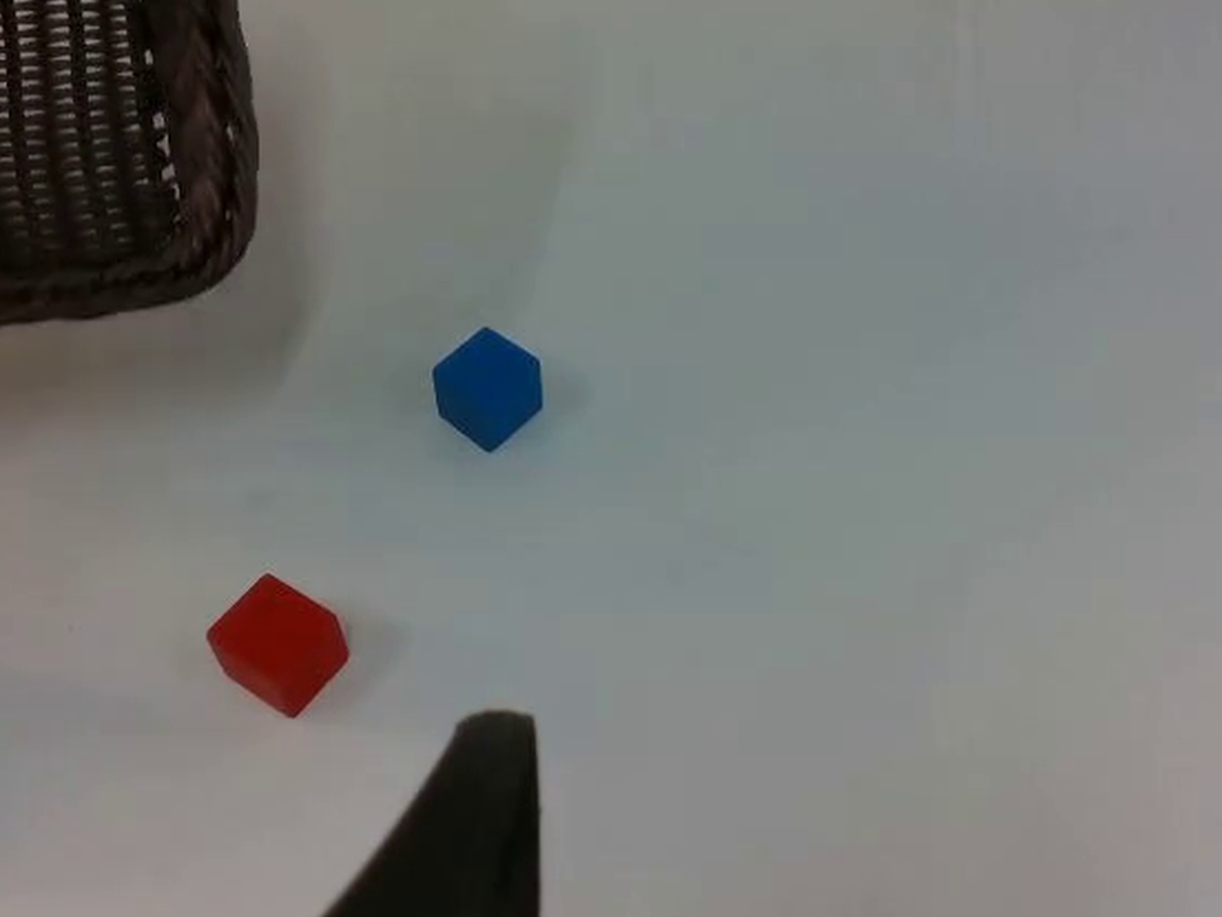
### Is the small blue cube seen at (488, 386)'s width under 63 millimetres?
Yes.

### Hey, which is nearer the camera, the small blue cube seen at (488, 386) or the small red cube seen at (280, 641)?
The small red cube, I think.

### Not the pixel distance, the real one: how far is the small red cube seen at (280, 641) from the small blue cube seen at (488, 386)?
They're about 12.2 centimetres apart.

